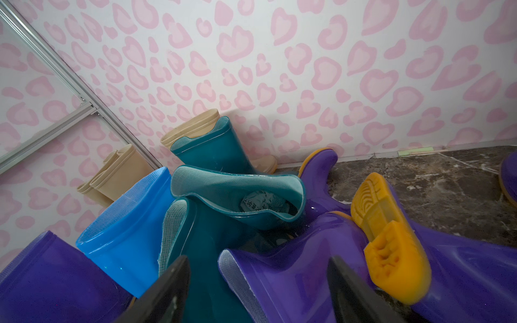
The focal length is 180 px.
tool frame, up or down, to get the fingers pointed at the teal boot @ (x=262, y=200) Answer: Down
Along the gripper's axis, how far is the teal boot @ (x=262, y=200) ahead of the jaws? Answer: 21.9 cm
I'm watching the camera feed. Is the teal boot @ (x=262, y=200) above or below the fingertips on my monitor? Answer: Above
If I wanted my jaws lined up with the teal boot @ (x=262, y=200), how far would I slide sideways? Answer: Right: 1.0 cm
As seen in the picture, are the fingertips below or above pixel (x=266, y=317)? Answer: Above
